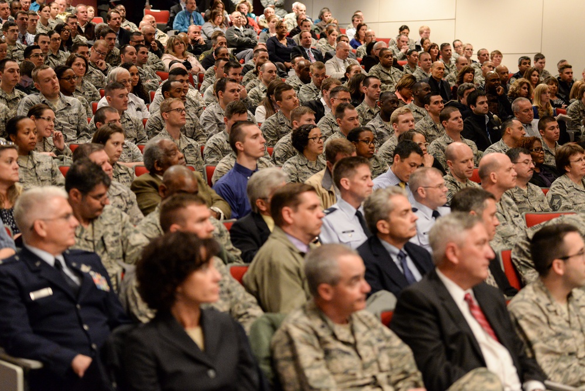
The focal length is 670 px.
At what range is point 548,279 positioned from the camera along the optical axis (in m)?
2.48

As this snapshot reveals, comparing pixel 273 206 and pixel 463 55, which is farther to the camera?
pixel 463 55

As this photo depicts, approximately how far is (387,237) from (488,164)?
1.54 metres

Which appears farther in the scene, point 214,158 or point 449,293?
point 214,158

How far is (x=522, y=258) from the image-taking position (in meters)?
2.99

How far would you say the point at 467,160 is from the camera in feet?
14.3

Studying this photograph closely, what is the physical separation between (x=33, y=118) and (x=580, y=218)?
3.44 m

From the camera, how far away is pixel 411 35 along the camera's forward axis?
1300 cm

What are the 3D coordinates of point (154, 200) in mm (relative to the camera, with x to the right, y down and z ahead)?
(-760, 26, 3703)

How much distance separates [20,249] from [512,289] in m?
2.03

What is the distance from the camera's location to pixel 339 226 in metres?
3.18

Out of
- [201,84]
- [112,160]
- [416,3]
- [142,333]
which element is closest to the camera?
[142,333]

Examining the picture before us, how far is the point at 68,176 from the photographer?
282 centimetres

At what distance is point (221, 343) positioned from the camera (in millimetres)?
1874

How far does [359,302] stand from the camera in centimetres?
198

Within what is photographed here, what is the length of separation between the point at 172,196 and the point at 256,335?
2.27 ft

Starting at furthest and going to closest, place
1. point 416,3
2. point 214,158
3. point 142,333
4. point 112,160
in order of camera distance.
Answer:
point 416,3 > point 214,158 > point 112,160 > point 142,333

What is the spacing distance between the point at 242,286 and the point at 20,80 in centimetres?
460

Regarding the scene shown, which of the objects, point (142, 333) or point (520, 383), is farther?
point (520, 383)

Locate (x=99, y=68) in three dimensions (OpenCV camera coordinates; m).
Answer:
(-2.11, -1.38, 7.35)

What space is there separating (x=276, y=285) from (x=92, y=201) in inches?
36.7

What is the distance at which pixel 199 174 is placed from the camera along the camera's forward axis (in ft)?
12.9

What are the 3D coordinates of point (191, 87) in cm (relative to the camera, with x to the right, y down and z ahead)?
(-105, -112, 696)
